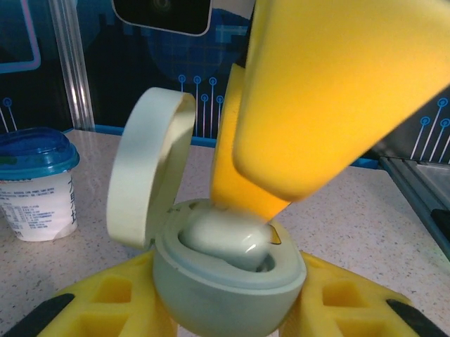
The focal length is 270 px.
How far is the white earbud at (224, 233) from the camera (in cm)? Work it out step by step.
Real span ≈ 2.2 cm
Edge pixels: (188, 219), (268, 251)
Span in pixels = √((268 - 188)² + (251 - 219)²) = 86 px
Depth = focal length × real span / span in pixels = 270 × 2.2 / 86 = 6.9 cm
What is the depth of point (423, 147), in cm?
56.4
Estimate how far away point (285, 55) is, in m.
0.04
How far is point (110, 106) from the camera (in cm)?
69.8
